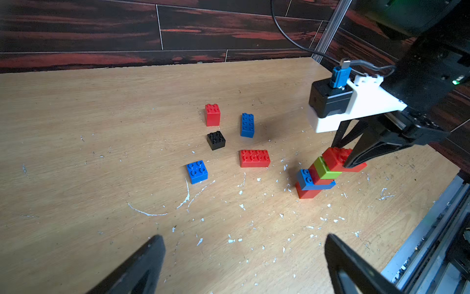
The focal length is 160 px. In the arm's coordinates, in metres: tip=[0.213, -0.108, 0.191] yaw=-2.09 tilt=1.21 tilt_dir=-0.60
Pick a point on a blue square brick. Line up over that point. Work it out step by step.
Blue square brick: at (197, 172)
Spot straight below the gripper: (214, 279)
Offset right in the picture: about -0.047 m
Offset up in the picture: about 0.147 m
Picture right, in the arm's axes = (cos(yaw), sin(yaw)) = (cos(-2.09), sin(-2.09)) = (-0.496, -0.868)
Picture up, in the arm's axes = (-sin(yaw), cos(yaw)) = (0.868, -0.496)
Move = offset right * picture right + offset up * picture up = -0.047 * (-0.496, -0.868) + 0.147 * (0.868, -0.496) = (0.151, -0.032) m
Target = tip + move = (0.213, -0.108) + (0.151, -0.032) = (0.364, -0.140) m
Length of the move = sqrt(0.151^2 + (-0.032)^2) = 0.154 m
Lined up to begin with (within 0.02 m)? 0.154 >= 0.02, so no
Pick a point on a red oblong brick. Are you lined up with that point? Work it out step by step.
Red oblong brick: at (254, 158)
Spot straight below the gripper: (214, 279)
Offset right in the picture: about 0.063 m
Offset up in the picture: about 0.192 m
Picture right, in the arm's axes = (cos(yaw), sin(yaw)) = (cos(-2.09), sin(-2.09)) = (-0.496, -0.868)
Picture up, in the arm's axes = (-sin(yaw), cos(yaw)) = (0.868, -0.496)
Move = offset right * picture right + offset up * picture up = 0.063 * (-0.496, -0.868) + 0.192 * (0.868, -0.496) = (0.135, -0.150) m
Target = tip + move = (0.213, -0.108) + (0.135, -0.150) = (0.348, -0.258) m
Length of the move = sqrt(0.135^2 + (-0.150)^2) = 0.202 m
Lined up (within 0.02 m)? 0.202 >= 0.02, so no
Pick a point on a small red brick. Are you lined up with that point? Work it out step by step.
Small red brick: at (212, 114)
Spot straight below the gripper: (214, 279)
Offset right in the picture: about -0.036 m
Offset up in the picture: about 0.285 m
Picture right, in the arm's axes = (cos(yaw), sin(yaw)) = (cos(-2.09), sin(-2.09)) = (-0.496, -0.868)
Picture up, in the arm's axes = (-sin(yaw), cos(yaw)) = (0.868, -0.496)
Move = offset right * picture right + offset up * picture up = -0.036 * (-0.496, -0.868) + 0.285 * (0.868, -0.496) = (0.265, -0.110) m
Target = tip + move = (0.213, -0.108) + (0.265, -0.110) = (0.478, -0.218) m
Length of the move = sqrt(0.265^2 + (-0.110)^2) = 0.287 m
Lined up (within 0.02 m)? 0.287 >= 0.02, so no
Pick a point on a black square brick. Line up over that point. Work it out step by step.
Black square brick: at (216, 140)
Spot straight below the gripper: (214, 279)
Offset right in the picture: about -0.019 m
Offset up in the picture: about 0.226 m
Picture right, in the arm's axes = (cos(yaw), sin(yaw)) = (cos(-2.09), sin(-2.09)) = (-0.496, -0.868)
Picture up, in the arm's axes = (-sin(yaw), cos(yaw)) = (0.868, -0.496)
Move = offset right * picture right + offset up * picture up = -0.019 * (-0.496, -0.868) + 0.226 * (0.868, -0.496) = (0.206, -0.096) m
Target = tip + move = (0.213, -0.108) + (0.206, -0.096) = (0.419, -0.204) m
Length of the move = sqrt(0.206^2 + (-0.096)^2) = 0.227 m
Lined up to begin with (within 0.02 m)? 0.227 >= 0.02, so no
